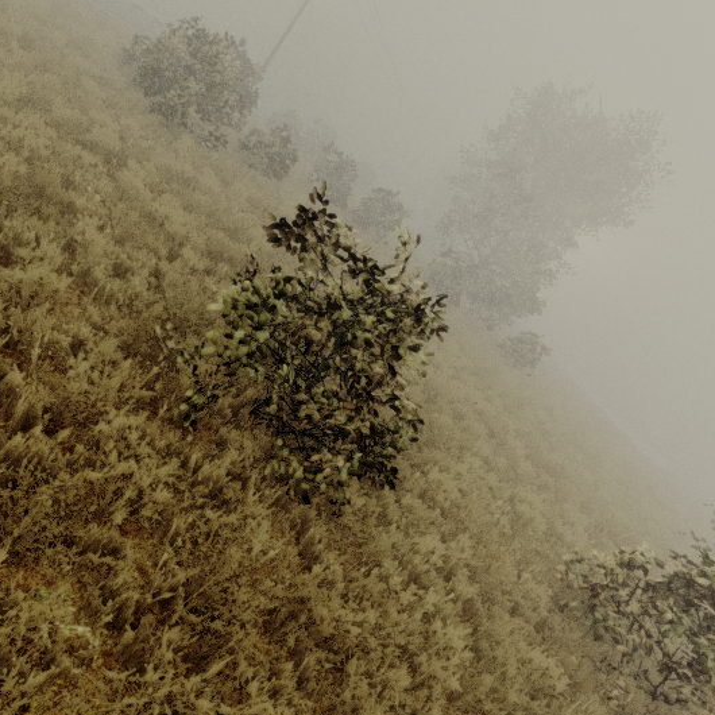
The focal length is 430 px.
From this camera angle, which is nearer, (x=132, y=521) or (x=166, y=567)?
(x=166, y=567)

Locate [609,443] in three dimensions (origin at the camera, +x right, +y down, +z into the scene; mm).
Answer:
(14635, 4926, 25202)

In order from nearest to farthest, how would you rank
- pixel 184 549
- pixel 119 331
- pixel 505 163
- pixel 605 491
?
pixel 184 549, pixel 119 331, pixel 605 491, pixel 505 163

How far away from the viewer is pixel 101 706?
107 inches

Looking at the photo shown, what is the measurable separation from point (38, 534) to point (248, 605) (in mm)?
1577

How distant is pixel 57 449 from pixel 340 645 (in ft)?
9.20

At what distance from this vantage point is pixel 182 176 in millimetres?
10402

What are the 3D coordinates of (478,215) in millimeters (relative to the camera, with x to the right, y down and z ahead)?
(6796, -8046, 24010)

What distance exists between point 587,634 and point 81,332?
7.92 meters

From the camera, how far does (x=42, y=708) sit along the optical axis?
2.54 metres

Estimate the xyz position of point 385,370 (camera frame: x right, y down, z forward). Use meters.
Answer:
(0.26, 0.11, 4.06)

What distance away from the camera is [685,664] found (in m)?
5.48

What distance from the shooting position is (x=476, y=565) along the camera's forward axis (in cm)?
619

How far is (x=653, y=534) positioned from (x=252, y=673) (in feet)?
52.6

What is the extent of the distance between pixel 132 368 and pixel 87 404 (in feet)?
3.08

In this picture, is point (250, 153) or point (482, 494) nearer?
point (482, 494)

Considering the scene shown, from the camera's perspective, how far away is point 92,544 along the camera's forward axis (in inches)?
127

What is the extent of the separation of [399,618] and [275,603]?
1.25 metres

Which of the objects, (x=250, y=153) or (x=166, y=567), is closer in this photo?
(x=166, y=567)

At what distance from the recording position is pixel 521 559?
279 inches

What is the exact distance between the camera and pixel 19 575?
2.91 metres

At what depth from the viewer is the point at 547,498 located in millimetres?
9851

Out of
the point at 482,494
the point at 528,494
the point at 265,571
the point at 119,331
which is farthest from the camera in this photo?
the point at 528,494
